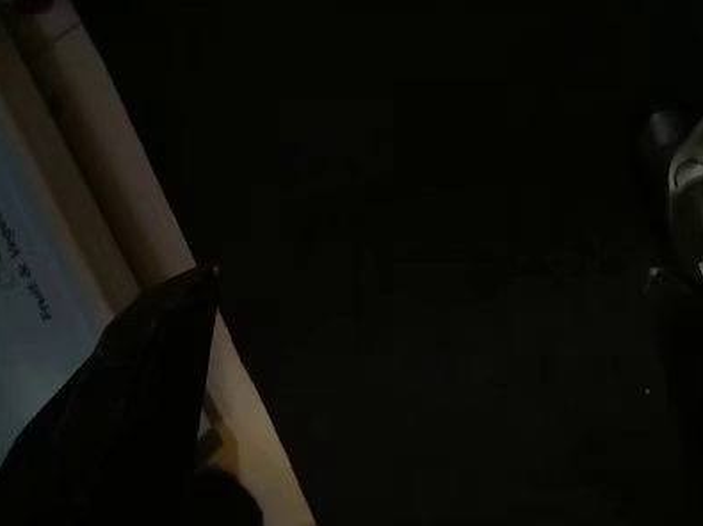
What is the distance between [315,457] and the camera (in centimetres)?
75.7

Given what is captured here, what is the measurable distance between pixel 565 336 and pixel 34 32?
60.7 centimetres

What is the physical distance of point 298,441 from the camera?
760 millimetres

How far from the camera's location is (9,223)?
0.650 metres

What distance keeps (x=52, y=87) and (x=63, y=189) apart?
0.423 ft

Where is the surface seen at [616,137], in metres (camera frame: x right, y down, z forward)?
(0.241, -0.114, 0.639)

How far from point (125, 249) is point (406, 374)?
12.01 inches

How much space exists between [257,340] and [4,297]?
0.776 feet

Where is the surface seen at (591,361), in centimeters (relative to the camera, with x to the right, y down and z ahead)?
(22.2, 9.1, 66.6)

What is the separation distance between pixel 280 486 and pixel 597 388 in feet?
1.102

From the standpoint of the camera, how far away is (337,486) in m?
0.752

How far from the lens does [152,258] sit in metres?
0.744

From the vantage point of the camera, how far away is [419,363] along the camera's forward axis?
2.338 feet

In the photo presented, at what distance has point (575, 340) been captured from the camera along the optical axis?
66.8 cm

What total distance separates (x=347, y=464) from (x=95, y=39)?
0.501 m

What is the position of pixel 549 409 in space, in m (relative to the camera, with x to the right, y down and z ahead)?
(0.185, 0.137, 0.680)

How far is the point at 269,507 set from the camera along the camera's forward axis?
2.539 feet

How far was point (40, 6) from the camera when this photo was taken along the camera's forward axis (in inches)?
28.98
